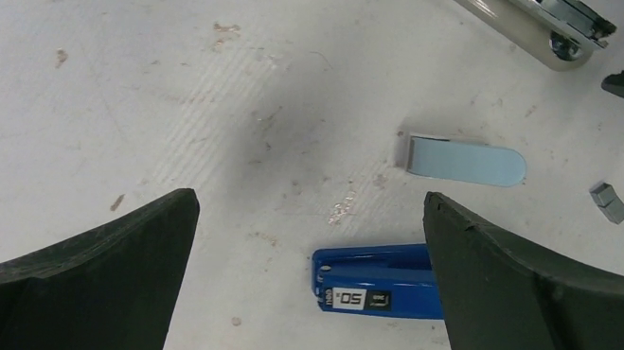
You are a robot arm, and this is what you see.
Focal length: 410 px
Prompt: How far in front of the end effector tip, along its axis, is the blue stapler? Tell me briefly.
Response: Still 0.013 m.

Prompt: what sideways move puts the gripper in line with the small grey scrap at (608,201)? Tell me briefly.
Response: Best guess: 0.207 m to the right.

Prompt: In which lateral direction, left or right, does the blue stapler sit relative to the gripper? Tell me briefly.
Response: right

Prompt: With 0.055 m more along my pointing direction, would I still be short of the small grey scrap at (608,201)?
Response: Yes.

